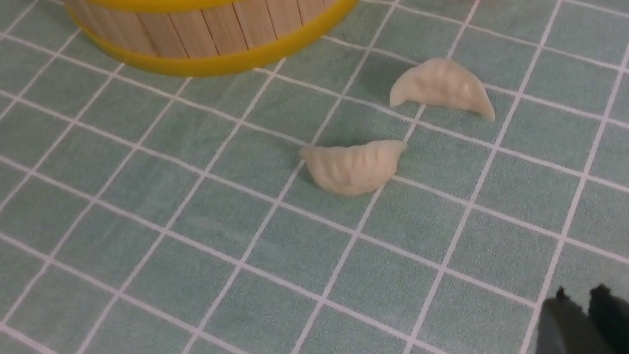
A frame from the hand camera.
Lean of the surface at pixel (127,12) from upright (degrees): 4 deg
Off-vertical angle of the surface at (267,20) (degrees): 0 deg
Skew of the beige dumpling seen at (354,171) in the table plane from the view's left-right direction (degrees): 0 deg
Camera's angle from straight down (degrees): 33 deg
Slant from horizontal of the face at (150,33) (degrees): 87 deg
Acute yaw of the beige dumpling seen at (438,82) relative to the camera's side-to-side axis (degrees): 16 deg
